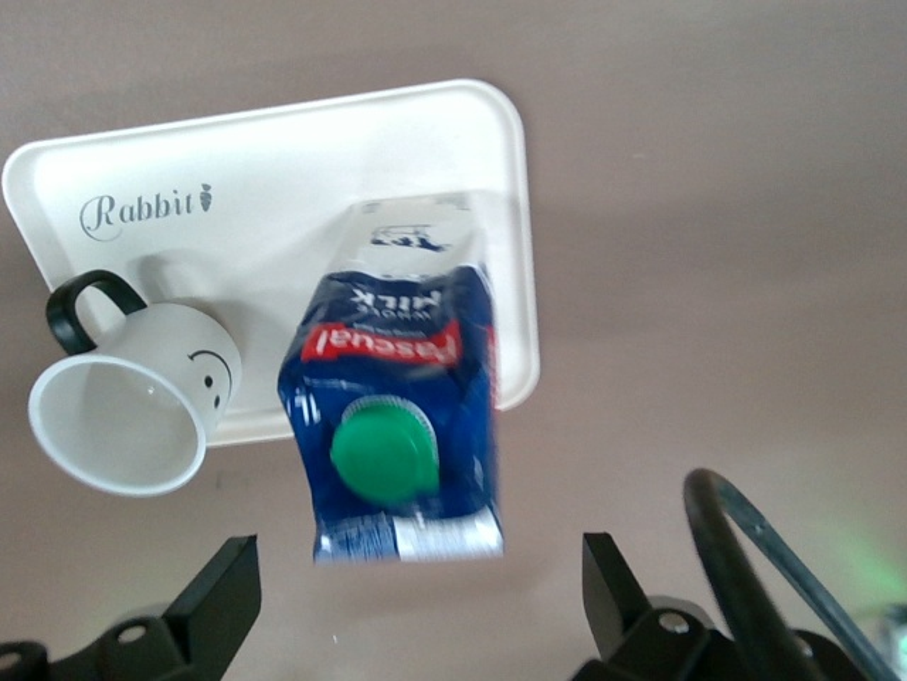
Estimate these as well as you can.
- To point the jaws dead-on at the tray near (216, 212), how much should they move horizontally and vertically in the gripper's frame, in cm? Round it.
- left: 14 centimeters, then up: 12 centimeters
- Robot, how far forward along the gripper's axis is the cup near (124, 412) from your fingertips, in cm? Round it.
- roughly 19 centimeters
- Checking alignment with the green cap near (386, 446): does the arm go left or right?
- left
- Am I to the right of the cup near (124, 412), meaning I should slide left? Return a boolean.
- true
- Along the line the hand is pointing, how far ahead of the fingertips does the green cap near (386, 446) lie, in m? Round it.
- roughly 0.02 meters
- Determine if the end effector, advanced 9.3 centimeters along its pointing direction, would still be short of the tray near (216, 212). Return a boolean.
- true
